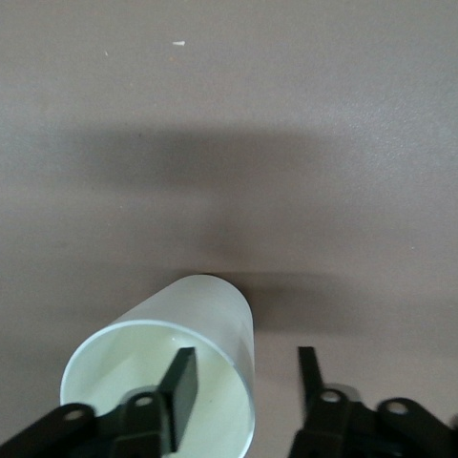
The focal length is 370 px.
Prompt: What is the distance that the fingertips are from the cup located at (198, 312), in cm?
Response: 3.6 centimeters away.

